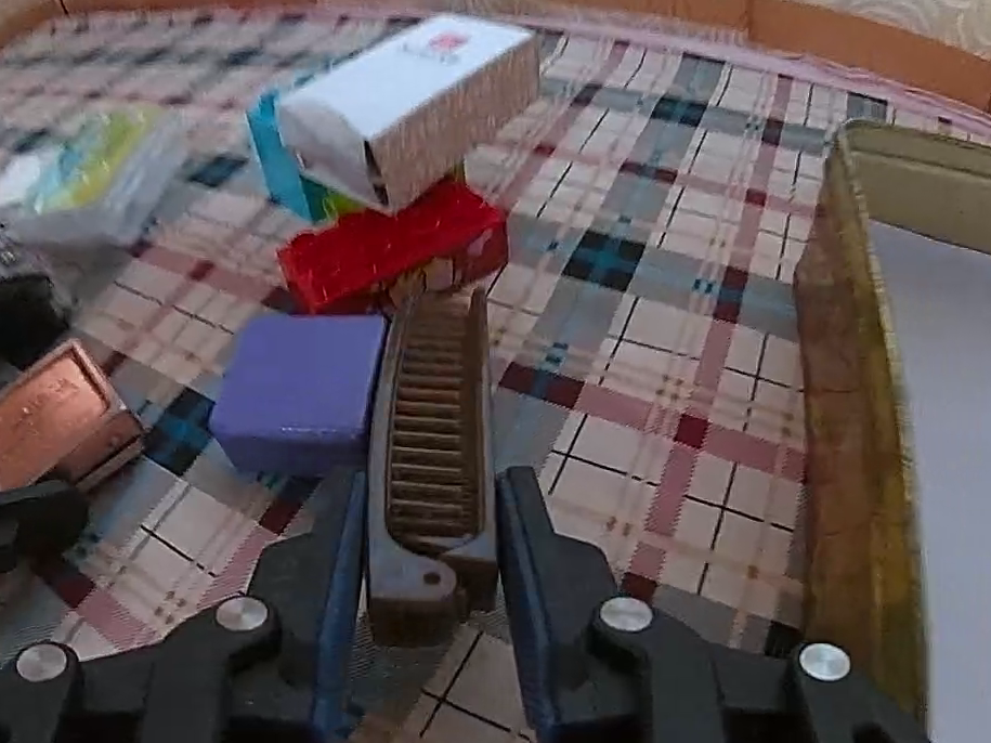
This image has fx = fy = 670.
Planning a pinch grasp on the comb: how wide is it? Around 2.1 cm.
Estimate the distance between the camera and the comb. Around 11.2 cm.
